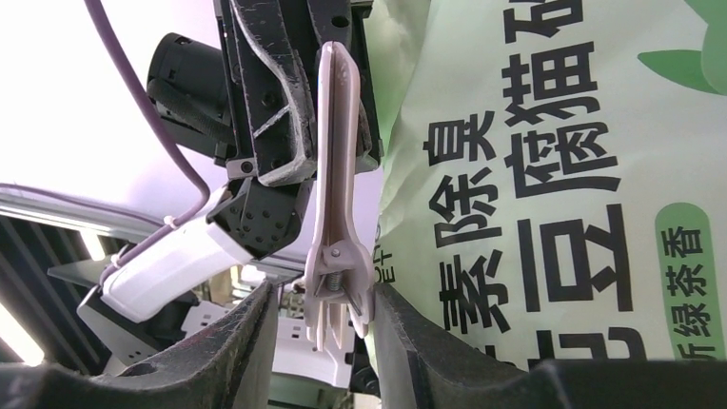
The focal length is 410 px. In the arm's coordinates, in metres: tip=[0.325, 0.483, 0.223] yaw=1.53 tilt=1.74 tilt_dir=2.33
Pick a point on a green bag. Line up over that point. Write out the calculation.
Green bag: at (553, 190)
Going straight down, the gripper lands at: (347, 292)
Offset right in the image ≈ 0.049 m
Offset up in the image ≈ -0.030 m, after correcting for the viewing angle (in raw pixels, the point is above the landing spot)
Image right, in the arm's axes = (cos(yaw), sin(yaw)) = (cos(1.53), sin(1.53)) = (0.041, 0.999)
Image up, in the arm's axes = (-sin(yaw), cos(yaw)) = (-0.999, 0.041)
Move = offset right × image right + offset up × image up = 0.049 × (0.041, 0.999) + (-0.030) × (-0.999, 0.041) = (0.032, 0.048) m
New position = tip + move = (0.325, 0.483) + (0.032, 0.048) = (0.357, 0.531) m
Length of the move = √(0.032² + 0.048²) = 0.058 m
Already lined up (within 0.02 m)? 0.058 ≥ 0.02, so no
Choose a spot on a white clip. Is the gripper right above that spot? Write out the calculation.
White clip: at (335, 181)
Going straight down, the gripper lands at: (347, 292)
Offset right in the image ≈ 0.037 m, after correcting for the viewing angle (in raw pixels, the point is left of the landing spot)
Offset up in the image ≈ -0.020 m, after correcting for the viewing angle (in raw pixels, the point is above the landing spot)
Image right, in the arm's axes = (cos(yaw), sin(yaw)) = (cos(1.53), sin(1.53)) = (0.041, 0.999)
Image up, in the arm's axes = (-sin(yaw), cos(yaw)) = (-0.999, 0.041)
Move = offset right × image right + offset up × image up = 0.037 × (0.041, 0.999) + (-0.020) × (-0.999, 0.041) = (0.021, 0.036) m
New position = tip + move = (0.325, 0.483) + (0.021, 0.036) = (0.346, 0.519) m
Length of the move = √(0.021² + 0.036²) = 0.042 m
Lined up (within 0.02 m)? 0.042 ≥ 0.02, so no
